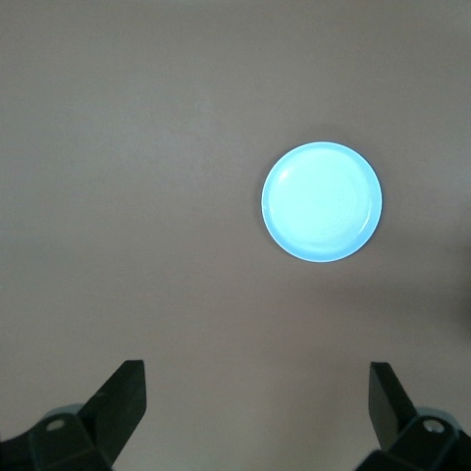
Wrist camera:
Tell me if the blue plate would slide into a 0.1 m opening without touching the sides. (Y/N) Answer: N
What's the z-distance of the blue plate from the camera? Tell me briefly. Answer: Around 0.599 m.
